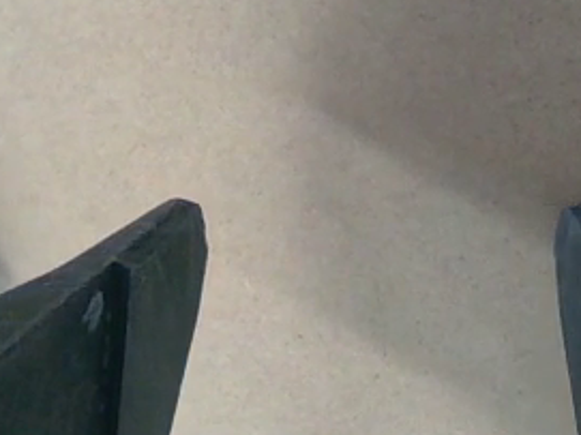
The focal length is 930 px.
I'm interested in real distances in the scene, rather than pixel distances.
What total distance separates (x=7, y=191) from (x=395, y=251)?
0.123 meters

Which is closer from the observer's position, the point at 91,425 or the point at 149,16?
the point at 91,425

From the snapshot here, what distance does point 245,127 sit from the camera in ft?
0.625

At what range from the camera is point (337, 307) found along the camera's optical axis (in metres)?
0.198

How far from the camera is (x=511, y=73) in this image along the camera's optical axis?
148mm

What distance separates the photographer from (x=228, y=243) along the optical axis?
209 mm

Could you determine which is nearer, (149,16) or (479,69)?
(479,69)

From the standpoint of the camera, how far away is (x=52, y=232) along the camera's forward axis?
0.832 ft

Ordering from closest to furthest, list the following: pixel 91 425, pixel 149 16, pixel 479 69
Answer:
pixel 91 425 → pixel 479 69 → pixel 149 16

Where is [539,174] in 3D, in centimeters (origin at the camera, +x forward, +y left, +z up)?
(15.3, -4.2, 0.7)

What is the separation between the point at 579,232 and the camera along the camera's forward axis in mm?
131

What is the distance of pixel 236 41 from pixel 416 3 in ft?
0.138

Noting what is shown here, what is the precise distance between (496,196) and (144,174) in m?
0.089

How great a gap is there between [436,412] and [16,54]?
0.128 metres

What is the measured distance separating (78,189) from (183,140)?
45mm

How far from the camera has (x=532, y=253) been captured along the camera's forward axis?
6.37 inches

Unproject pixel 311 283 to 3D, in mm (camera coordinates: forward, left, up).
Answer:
(199, -5, -14)

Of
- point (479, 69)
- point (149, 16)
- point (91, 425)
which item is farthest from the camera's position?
point (149, 16)

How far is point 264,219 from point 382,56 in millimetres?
51

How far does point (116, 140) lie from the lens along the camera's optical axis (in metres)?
0.218

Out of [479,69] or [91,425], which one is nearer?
[91,425]

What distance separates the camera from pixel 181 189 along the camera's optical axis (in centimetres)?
21.2

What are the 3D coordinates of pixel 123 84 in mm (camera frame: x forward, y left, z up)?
(208, 36, 29)
